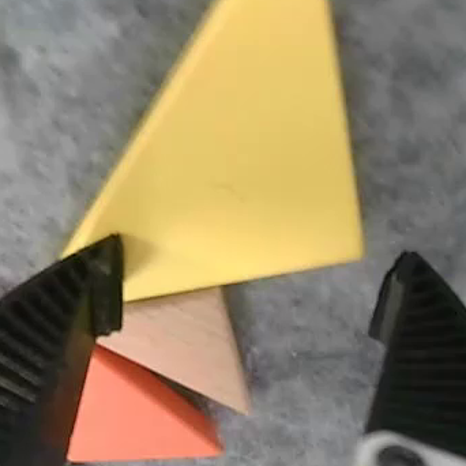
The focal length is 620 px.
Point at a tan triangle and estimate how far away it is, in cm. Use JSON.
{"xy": [179, 337], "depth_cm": 12.7}
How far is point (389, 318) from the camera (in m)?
0.104
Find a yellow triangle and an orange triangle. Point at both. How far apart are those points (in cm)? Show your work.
Yellow triangle: at (229, 188), depth ≈ 11.5 cm
Orange triangle: at (132, 418), depth ≈ 13.6 cm
Offset across the image ≈ 5.5 cm
Depth offset = 13.6 − 11.5 = 2.1 cm
Straight-line distance = √(offset across the image² + depth offset²) = √(5.5² + 2.1²) = 5.9 cm
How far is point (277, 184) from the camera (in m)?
0.114
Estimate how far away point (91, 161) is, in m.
0.122
